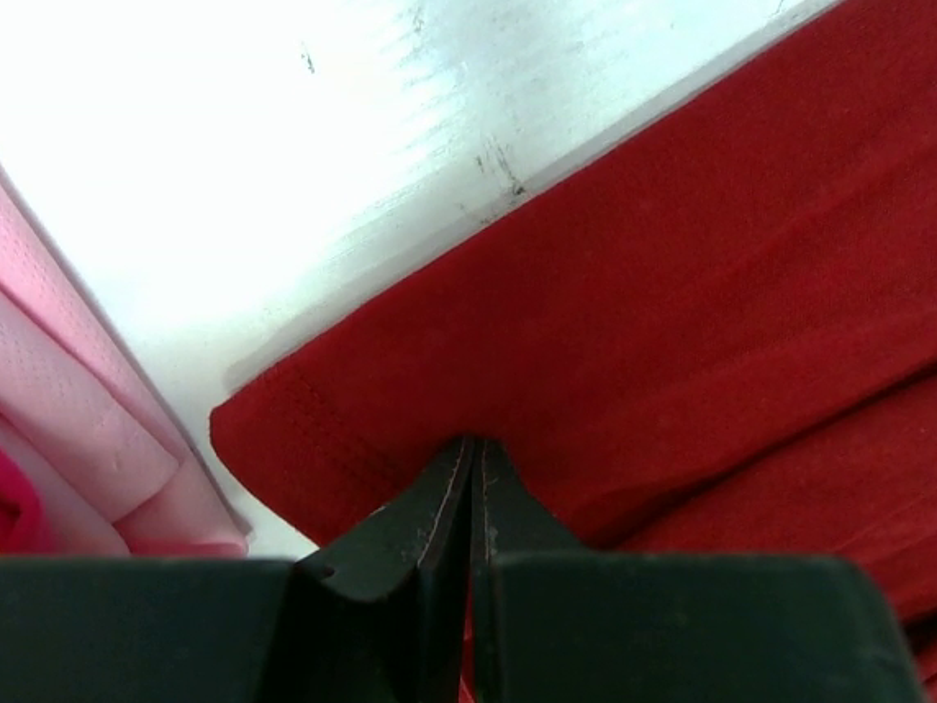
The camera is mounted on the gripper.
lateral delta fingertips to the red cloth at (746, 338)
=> 5.9 cm right
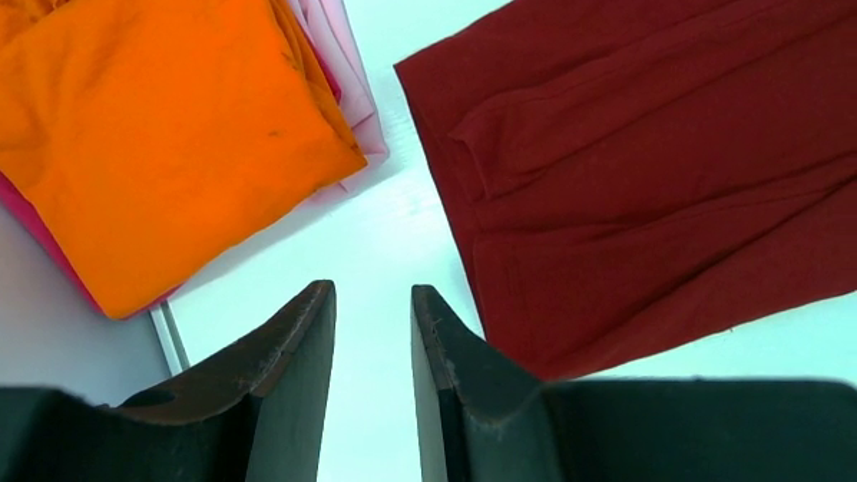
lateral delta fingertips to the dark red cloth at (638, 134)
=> 14.7 cm right
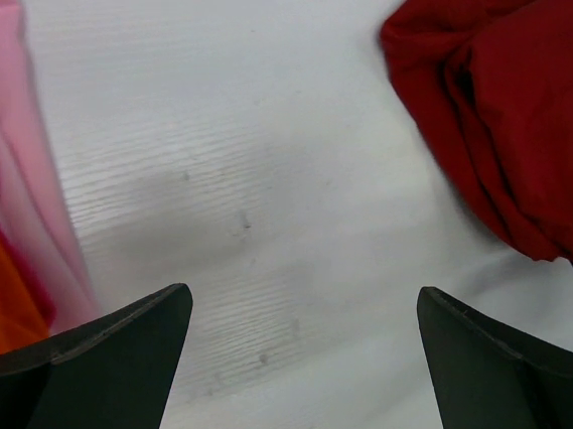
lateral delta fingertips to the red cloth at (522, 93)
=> 14.4 cm right
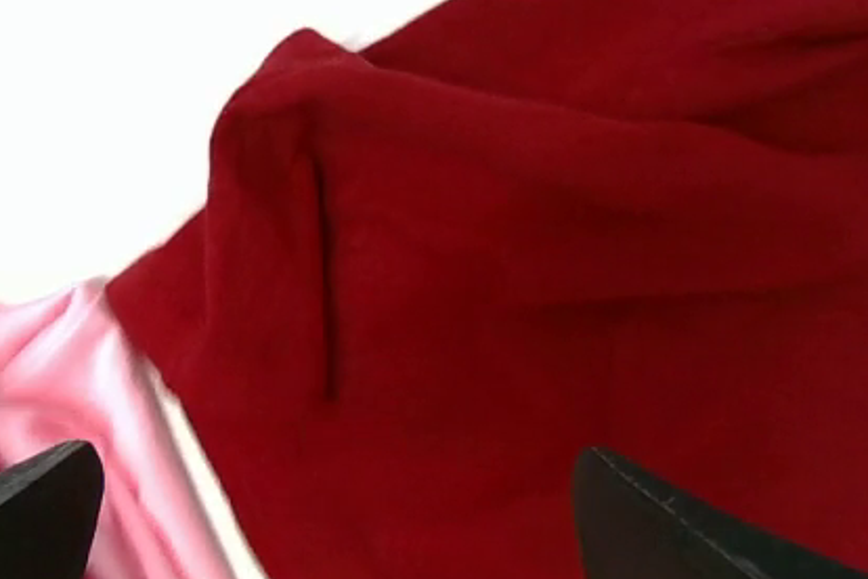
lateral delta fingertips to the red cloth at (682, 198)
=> 8.4 cm right
